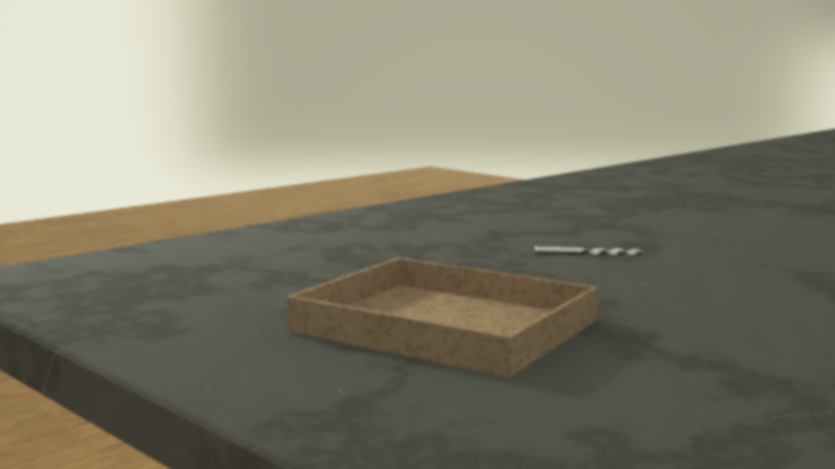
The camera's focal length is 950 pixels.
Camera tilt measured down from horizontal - 12°
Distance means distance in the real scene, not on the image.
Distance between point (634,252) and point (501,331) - 8 inches
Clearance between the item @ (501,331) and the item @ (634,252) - 5 inches
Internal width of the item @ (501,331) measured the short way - 4 inches
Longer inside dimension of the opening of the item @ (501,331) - 5 inches
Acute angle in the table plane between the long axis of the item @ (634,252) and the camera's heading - 83°
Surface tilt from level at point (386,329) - 90°
